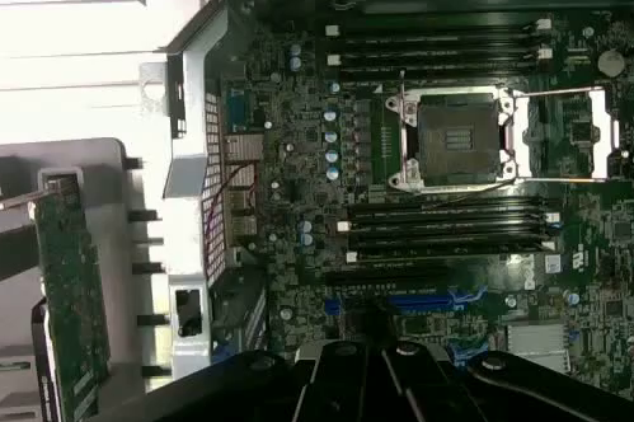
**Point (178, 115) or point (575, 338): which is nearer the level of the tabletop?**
point (575, 338)

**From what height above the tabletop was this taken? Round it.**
0.37 m

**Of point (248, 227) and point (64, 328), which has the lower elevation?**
point (248, 227)

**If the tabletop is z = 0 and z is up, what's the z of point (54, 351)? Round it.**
0.08 m

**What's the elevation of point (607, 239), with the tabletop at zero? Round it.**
0.00 m

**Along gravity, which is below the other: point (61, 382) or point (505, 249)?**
point (505, 249)

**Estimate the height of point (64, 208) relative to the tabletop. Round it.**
0.06 m

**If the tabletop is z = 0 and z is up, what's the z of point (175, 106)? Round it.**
0.15 m

